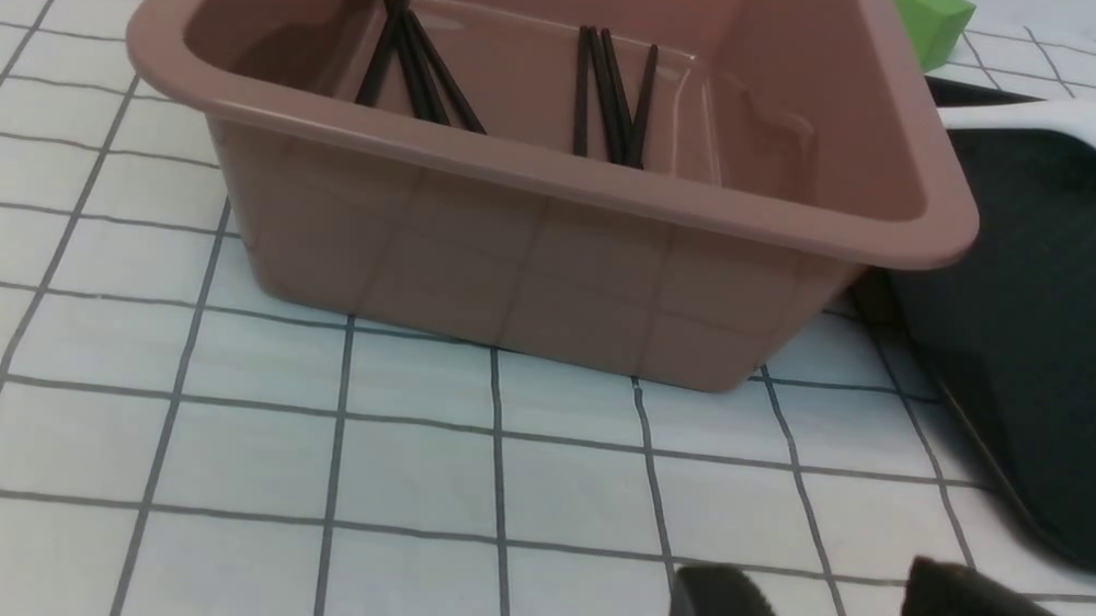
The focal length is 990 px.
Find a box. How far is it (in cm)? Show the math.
Pixel: (503, 260)
Edge pixels: (227, 189), (969, 189)
Apparent size = 969 - 227 = 742 px
Real size: about 19.4 cm
Distance = focal length * real size / apparent size = 990 * 19.4 / 742 = 25.9 cm
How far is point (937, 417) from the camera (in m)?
0.32
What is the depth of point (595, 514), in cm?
27.1
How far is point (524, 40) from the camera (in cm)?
46.3
